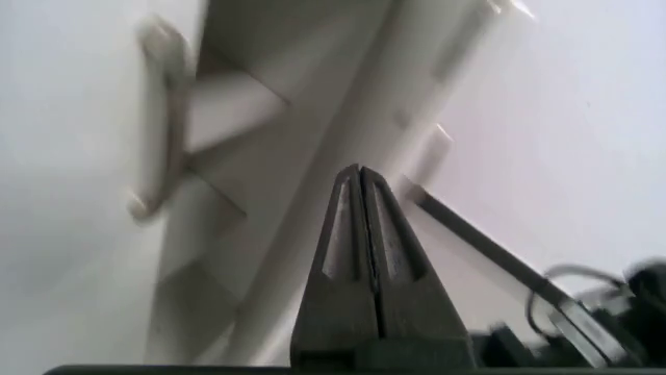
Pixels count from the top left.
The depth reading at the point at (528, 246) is 39 in.
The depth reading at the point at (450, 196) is 41 in.
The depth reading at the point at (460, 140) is 40 in.
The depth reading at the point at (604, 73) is 31 in.
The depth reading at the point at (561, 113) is 35 in.
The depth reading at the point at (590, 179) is 35 in.
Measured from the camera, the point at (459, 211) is 41 in away.
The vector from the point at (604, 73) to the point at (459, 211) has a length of 20 in.
